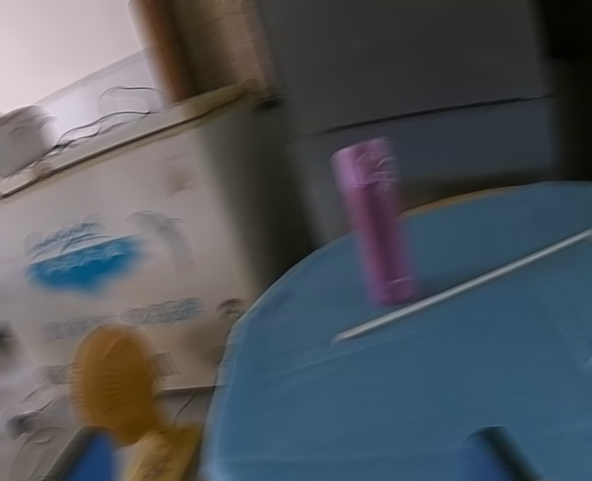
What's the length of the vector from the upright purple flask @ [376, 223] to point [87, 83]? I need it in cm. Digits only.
166.8

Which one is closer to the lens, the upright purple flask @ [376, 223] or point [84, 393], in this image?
upright purple flask @ [376, 223]

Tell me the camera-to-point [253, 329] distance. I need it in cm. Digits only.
67.6

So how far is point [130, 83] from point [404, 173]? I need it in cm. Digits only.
125.9

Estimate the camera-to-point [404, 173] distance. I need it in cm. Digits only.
101.4

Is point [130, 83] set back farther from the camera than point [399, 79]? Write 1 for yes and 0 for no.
1

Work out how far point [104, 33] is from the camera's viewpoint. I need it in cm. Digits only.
171.6

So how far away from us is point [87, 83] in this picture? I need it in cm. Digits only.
179.6

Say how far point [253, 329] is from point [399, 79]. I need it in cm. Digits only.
58.8

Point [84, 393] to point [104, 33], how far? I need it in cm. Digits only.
140.6

